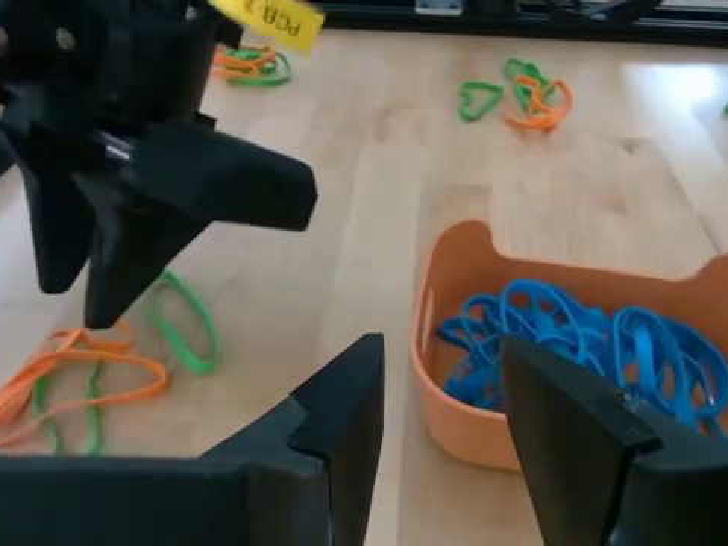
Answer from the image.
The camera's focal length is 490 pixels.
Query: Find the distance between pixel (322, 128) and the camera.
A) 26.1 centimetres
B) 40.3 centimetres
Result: B) 40.3 centimetres
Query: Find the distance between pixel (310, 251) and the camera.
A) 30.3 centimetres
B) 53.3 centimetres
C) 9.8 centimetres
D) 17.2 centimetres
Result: A) 30.3 centimetres
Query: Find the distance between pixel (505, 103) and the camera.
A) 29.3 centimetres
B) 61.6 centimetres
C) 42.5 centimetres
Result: C) 42.5 centimetres
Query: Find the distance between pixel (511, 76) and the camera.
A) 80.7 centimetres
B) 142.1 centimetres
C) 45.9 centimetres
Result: C) 45.9 centimetres
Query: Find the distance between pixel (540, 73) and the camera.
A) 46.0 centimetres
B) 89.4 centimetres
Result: A) 46.0 centimetres
